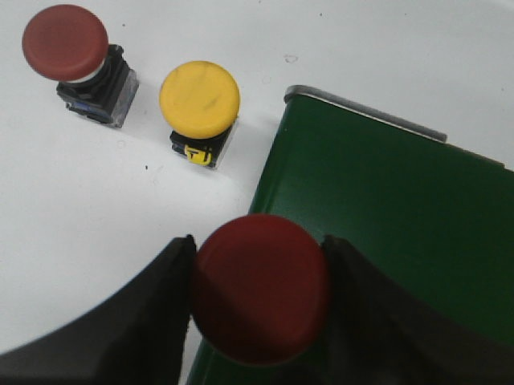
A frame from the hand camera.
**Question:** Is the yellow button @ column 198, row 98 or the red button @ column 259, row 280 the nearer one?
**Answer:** The red button

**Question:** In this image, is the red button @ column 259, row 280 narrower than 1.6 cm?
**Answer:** No

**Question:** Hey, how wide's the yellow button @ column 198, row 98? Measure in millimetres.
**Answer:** Roughly 37 mm

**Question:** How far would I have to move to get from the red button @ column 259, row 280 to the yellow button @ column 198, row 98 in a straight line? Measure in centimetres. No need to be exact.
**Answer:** Roughly 11 cm

